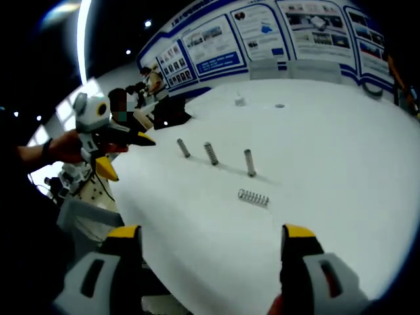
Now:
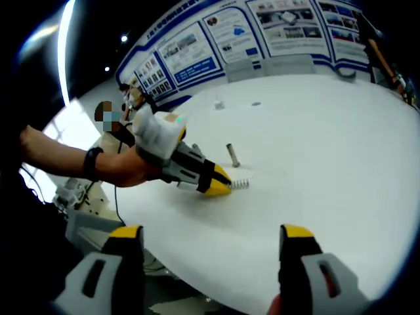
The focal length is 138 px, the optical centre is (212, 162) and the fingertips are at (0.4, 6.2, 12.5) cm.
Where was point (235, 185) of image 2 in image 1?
[248, 197]
